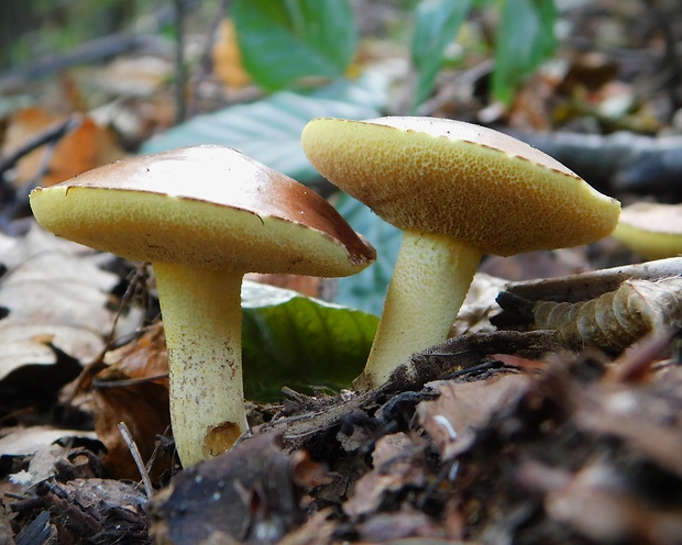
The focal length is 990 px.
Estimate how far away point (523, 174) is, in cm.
18.2
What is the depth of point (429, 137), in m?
0.182
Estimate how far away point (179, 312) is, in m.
0.203
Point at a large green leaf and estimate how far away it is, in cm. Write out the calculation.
Location: (277, 123)
Edges: (141, 152), (387, 99)
Apparent span = √((387 - 141)² + (152 - 99)²) = 252 px
Real span ≈ 8.8 cm
Distance from the camera = focal length × real span / apparent span = 990 × 8.8 / 252 = 34.6 cm
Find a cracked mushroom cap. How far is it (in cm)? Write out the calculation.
Location: (202, 215)
Edges: (31, 192), (374, 252)
Apparent span = √((374 - 31)² + (252 - 192)²) = 348 px
Real span ≈ 6.4 cm
Distance from the camera = focal length × real span / apparent span = 990 × 6.4 / 348 = 18.2 cm
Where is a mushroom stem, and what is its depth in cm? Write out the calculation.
Location: (204, 357)
Edges: (197, 267), (210, 456)
Apparent span = √((210 - 197)² + (456 - 267)²) = 189 px
Real span ≈ 3.9 cm
Distance from the camera = focal length × real span / apparent span = 990 × 3.9 / 189 = 20.4 cm
